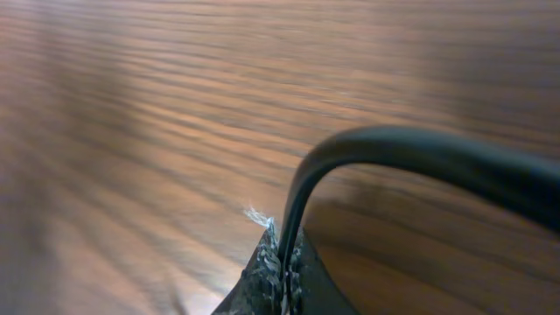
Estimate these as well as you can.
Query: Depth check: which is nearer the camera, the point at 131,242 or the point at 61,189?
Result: The point at 131,242
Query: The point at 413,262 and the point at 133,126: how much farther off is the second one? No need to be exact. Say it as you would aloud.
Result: Two inches
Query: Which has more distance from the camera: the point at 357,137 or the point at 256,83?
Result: The point at 256,83
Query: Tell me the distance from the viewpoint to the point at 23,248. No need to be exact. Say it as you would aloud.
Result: Six inches
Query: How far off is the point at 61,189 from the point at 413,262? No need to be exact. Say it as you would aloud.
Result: Seven inches
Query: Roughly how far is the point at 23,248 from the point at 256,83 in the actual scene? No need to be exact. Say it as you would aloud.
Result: Six inches
